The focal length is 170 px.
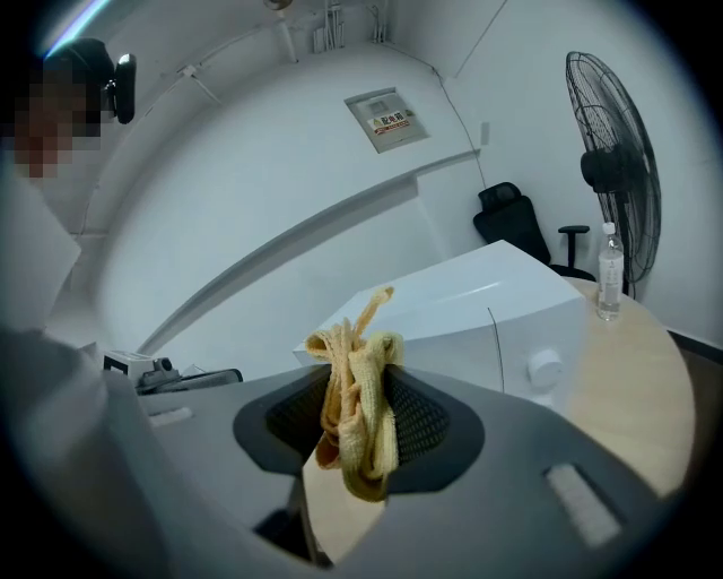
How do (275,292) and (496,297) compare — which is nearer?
(496,297)

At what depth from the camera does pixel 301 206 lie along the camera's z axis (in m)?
1.042

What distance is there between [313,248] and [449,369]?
3.926 ft

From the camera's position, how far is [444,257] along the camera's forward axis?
128.1cm

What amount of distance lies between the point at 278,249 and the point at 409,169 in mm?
1112

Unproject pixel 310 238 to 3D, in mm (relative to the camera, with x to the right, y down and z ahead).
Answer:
(-377, -339, 1216)

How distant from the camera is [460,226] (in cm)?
114.9

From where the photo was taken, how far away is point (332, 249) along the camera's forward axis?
1.237 metres

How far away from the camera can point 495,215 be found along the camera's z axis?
1.024 meters

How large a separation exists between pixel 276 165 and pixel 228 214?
492 mm

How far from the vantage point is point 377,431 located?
8.0cm

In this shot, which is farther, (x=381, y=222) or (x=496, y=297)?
(x=381, y=222)

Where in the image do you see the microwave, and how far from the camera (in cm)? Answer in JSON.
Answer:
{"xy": [476, 311], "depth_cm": 17.9}

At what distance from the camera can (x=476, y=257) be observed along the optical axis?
337 millimetres

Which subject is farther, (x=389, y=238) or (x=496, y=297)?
(x=389, y=238)

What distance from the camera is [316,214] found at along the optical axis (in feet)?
3.478

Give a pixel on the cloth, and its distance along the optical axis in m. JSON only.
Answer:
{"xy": [356, 396], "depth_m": 0.087}

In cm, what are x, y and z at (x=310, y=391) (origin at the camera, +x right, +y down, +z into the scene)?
(-2.6, 5.5, 7.6)

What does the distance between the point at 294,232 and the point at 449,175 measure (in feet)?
4.062
